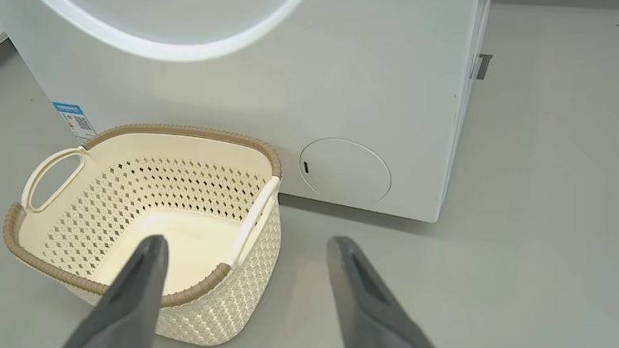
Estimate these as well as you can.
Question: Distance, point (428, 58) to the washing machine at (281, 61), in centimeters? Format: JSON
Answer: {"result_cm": 11.9}

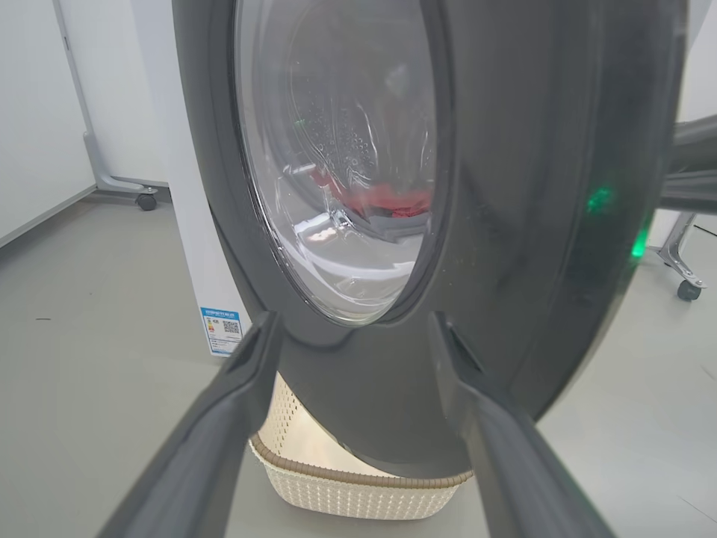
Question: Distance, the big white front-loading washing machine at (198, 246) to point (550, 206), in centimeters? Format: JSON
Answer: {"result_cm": 47.8}

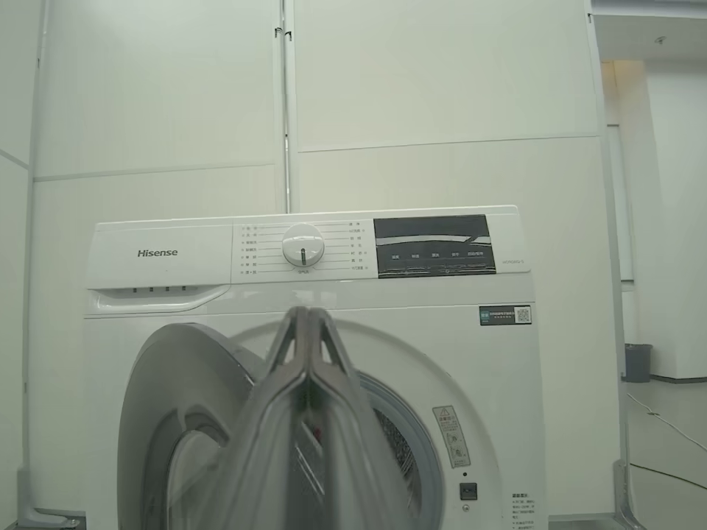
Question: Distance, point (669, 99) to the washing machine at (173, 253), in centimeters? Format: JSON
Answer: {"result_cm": 310.1}

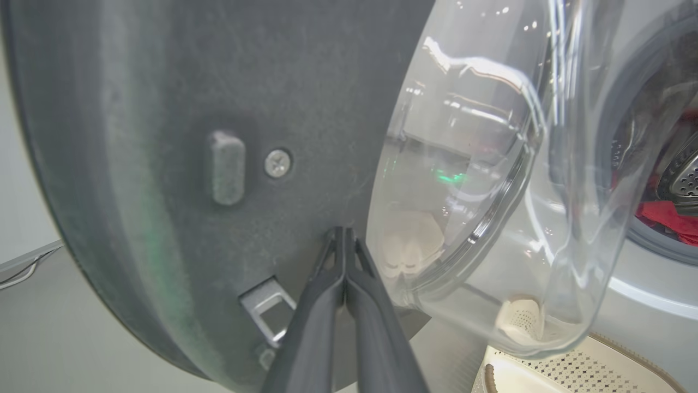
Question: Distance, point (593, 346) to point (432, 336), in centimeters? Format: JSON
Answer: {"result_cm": 23.5}

